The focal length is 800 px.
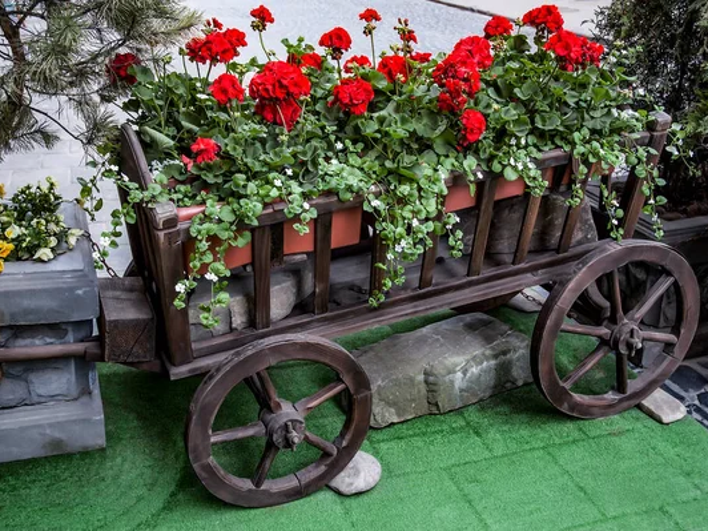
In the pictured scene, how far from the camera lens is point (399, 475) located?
8.69ft

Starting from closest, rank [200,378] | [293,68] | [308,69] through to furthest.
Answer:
1. [293,68]
2. [308,69]
3. [200,378]

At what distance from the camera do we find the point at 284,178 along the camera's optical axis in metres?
2.14

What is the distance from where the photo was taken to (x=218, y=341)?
2278 millimetres

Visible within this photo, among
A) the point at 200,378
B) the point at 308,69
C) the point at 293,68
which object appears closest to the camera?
the point at 293,68

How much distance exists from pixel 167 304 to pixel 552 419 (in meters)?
1.55

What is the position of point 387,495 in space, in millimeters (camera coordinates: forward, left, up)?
(2570, -110, -744)

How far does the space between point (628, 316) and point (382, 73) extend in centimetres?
121

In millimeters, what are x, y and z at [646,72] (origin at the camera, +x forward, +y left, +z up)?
(3273, -1203, 795)

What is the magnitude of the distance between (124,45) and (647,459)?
7.20 feet

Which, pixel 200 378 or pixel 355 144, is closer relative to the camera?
pixel 355 144

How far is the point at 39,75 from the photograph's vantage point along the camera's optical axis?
6.83ft

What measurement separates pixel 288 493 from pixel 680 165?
2.09 metres

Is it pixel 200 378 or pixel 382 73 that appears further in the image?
pixel 200 378

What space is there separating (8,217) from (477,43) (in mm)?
1567

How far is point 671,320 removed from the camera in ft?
10.5

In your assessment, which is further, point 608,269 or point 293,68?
point 608,269

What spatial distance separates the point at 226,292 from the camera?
2301 mm

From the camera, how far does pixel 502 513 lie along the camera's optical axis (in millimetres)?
2523

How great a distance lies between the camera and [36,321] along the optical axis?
7.75 ft

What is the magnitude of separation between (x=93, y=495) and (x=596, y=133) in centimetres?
197

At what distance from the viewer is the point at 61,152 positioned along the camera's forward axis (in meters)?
5.16

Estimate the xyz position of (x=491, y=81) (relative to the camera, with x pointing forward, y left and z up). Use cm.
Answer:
(257, -44, 59)
